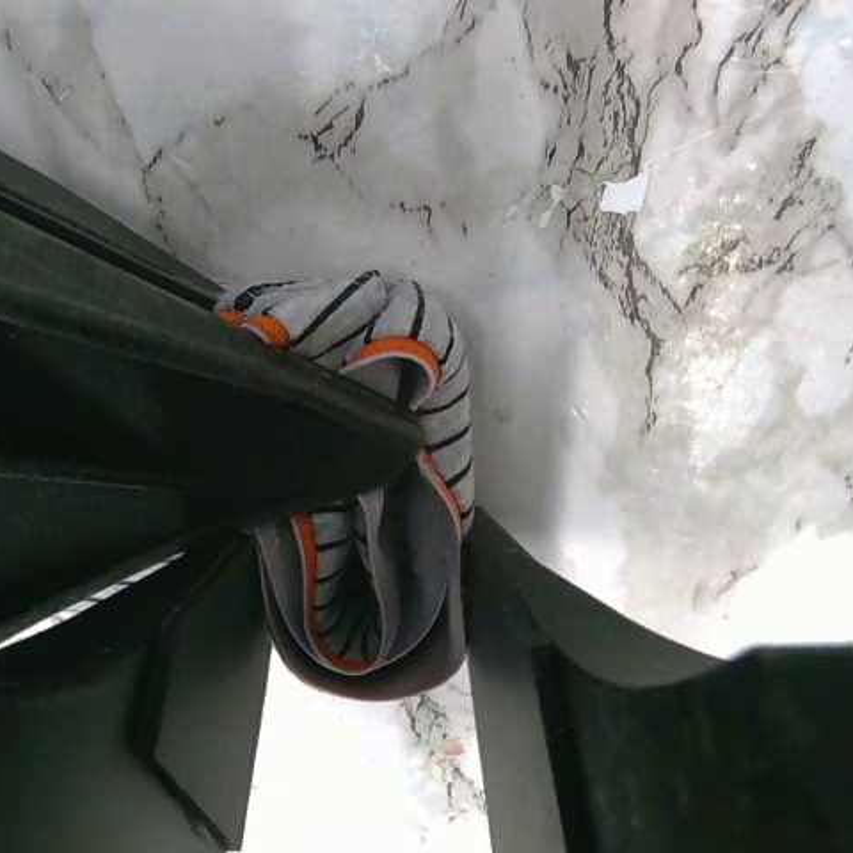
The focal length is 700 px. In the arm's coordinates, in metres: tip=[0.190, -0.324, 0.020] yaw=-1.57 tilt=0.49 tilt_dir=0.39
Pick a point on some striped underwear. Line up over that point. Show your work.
Striped underwear: pixel (359, 573)
Going straight down, the gripper lands at: (364, 522)
Offset right in the image ≈ 0.004 m
Offset up in the image ≈ 0.000 m
Image right, in the arm's axes = (cos(yaw), sin(yaw)) = (cos(-1.57), sin(-1.57)) = (0.001, -1.000)
Image up, in the arm's axes = (-sin(yaw), cos(yaw)) = (1.000, 0.001)
Move = offset right × image right + offset up × image up = 0.004 × (0.001, -1.000) + 0.000 × (1.000, 0.001) = (0.000, -0.004) m
New position = tip + move = (0.190, -0.324) + (0.000, -0.004) = (0.190, -0.328) m
Distance to move = √(0.000² + (-0.004)²) = 0.004 m
Lined up before moving (within 0.02 m)? 0.004 < 0.02, so yes
